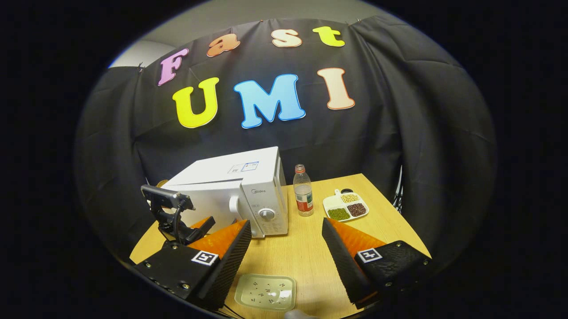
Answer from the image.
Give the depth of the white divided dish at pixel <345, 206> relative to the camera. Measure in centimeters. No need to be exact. 46 cm
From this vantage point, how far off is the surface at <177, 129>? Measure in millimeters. 668 mm
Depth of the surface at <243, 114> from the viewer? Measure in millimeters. 688 mm
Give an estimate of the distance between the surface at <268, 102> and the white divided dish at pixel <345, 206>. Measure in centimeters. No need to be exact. 65 cm
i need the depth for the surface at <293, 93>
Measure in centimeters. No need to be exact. 66 cm
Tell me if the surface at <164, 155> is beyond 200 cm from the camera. no
